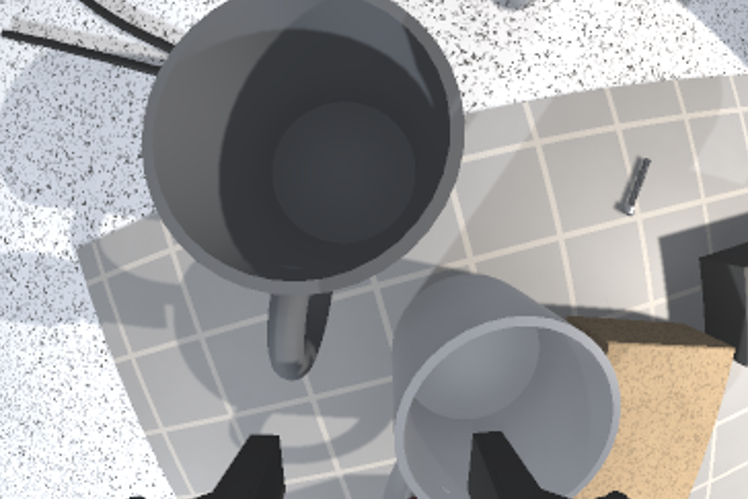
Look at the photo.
> What's the along-axis gap between the gripper tips and the bolt at pixel <636, 189>?
10.1 centimetres
> What's the along-axis gap between the gripper tips and the mug at pixel <492, 395>?
10.3 centimetres
> What's the along-axis gap between the gripper tips and the mug at pixel <303, 146>?
10.6 centimetres
